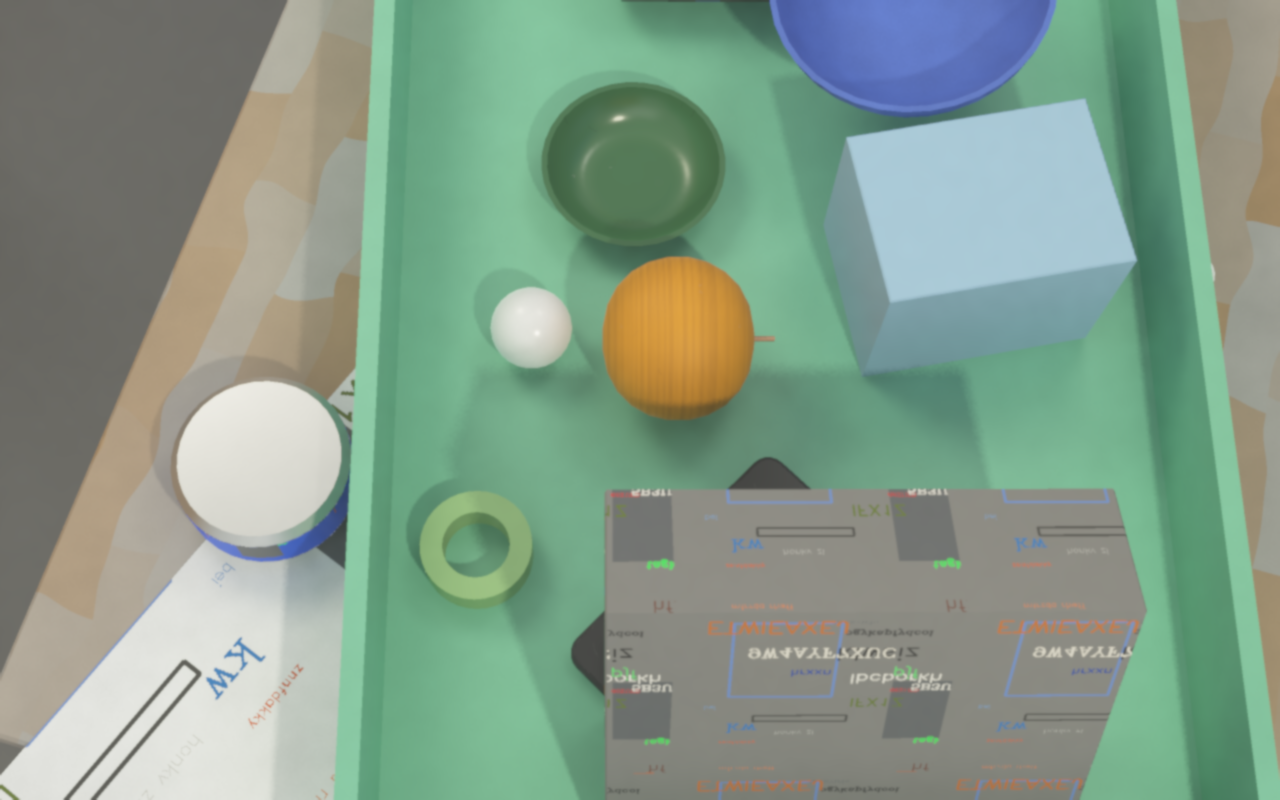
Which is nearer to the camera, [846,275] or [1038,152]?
[1038,152]

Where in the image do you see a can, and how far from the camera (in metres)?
(263,469), 0.831 metres

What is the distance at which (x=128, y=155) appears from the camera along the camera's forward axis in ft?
6.514

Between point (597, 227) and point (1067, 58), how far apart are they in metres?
0.276

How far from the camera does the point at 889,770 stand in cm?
74.7

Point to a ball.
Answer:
[531,327]

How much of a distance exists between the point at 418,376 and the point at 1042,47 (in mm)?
382

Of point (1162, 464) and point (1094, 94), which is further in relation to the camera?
point (1094, 94)

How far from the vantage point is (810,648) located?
0.684 meters

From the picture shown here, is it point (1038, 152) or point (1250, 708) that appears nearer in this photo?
point (1250, 708)

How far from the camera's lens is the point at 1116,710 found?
0.831 meters

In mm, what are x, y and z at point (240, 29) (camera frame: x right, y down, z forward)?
(-463, -429, 2045)

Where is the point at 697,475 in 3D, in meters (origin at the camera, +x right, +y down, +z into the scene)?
(0.028, 0.037, 0.868)

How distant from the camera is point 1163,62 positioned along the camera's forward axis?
873 millimetres

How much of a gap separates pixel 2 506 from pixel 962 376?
49.85 inches

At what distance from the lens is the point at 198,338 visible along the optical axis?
0.892 m

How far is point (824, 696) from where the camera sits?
0.708 m

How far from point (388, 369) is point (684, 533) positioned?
218 millimetres

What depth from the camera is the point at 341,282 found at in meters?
0.904
